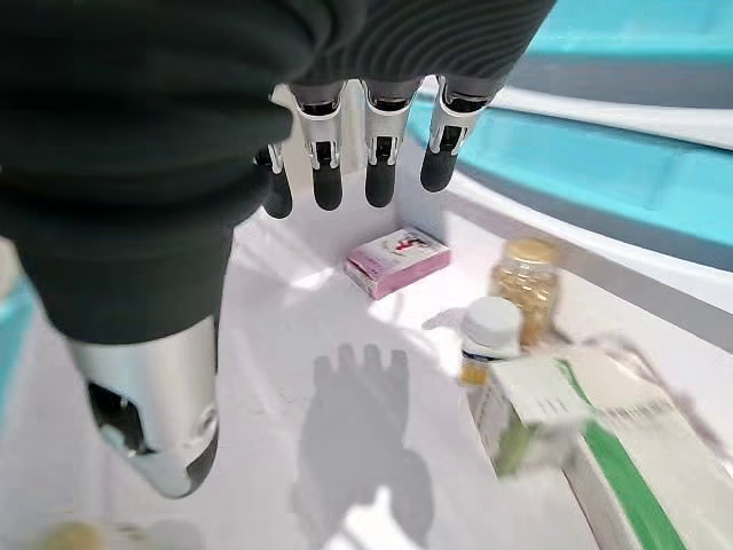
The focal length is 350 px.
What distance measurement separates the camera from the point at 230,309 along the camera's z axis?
37.7 cm

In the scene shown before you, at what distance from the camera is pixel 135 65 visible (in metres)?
0.041

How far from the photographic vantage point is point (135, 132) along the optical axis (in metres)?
0.044

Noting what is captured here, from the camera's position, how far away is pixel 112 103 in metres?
0.043

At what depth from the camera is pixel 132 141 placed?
0.145 feet

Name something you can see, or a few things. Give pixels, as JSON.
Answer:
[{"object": "white-capped bottle", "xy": [490, 335]}, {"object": "pink box", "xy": [396, 259]}, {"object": "amber bottle", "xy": [527, 276]}, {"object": "green-and-white box", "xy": [597, 441]}]

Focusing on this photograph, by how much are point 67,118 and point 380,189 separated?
109 mm

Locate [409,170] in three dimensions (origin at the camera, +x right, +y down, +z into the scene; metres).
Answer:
(0.053, -0.118, 0.385)

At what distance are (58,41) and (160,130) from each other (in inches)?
0.49

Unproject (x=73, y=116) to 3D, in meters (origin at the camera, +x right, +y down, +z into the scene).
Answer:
(-0.034, -0.019, 0.042)

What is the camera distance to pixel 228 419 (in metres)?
0.290

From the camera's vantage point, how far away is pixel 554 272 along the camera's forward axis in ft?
0.915

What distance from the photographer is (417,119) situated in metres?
0.333

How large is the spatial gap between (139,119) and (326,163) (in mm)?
90
